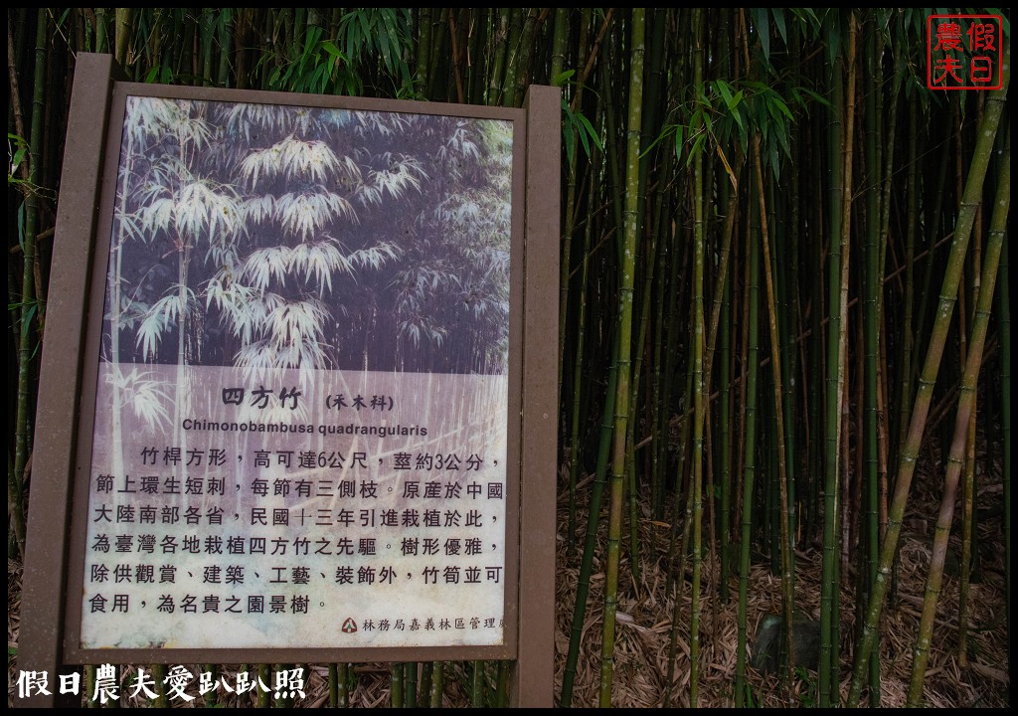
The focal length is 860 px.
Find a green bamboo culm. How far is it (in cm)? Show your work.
Location: (624, 360)
Edge pixels: (603, 706), (639, 8)
Size in pixels = √((639 − 603)² + (706 − 8)²) = 699 px
Physical size ≈ 132.8 cm
Distance from the camera = focal length × physical size / size in pixels = 860 × 132.8 / 699 = 163.4 cm
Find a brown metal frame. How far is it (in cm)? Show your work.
Location: (81, 374)
Edge pixels: (45, 374), (554, 410)
Size in pixels = √((554 − 45)² + (410 − 374)²) = 510 px
Physical size ≈ 84.7 cm
Distance from the camera = focal length × physical size / size in pixels = 860 × 84.7 / 510 = 142.8 cm
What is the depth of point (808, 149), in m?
2.414
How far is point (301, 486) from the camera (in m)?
1.408
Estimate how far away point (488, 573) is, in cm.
143.0
